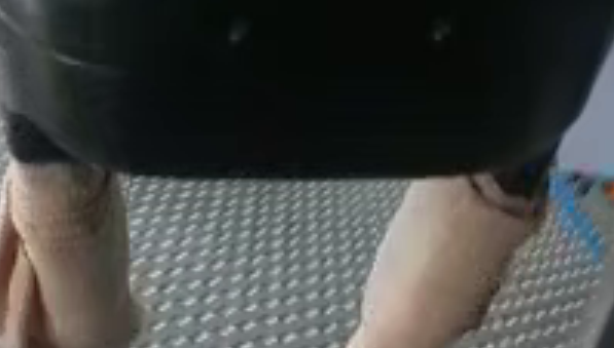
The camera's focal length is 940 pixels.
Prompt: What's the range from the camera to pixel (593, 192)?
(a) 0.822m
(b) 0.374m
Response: (a)

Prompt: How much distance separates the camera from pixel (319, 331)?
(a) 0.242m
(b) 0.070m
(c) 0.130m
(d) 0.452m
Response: (d)

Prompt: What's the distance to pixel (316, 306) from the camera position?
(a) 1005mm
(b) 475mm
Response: (b)

